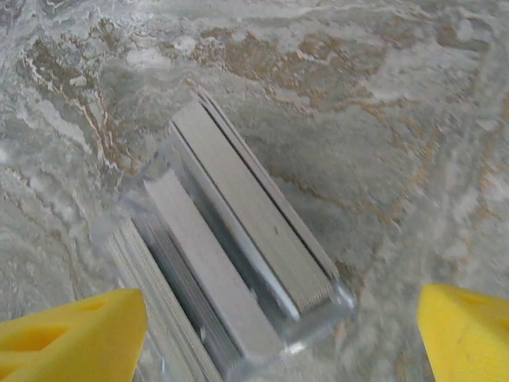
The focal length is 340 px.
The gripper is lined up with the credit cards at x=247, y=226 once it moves 1.2 cm left and 0.6 cm up.
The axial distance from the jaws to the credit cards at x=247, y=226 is 2.8 cm.
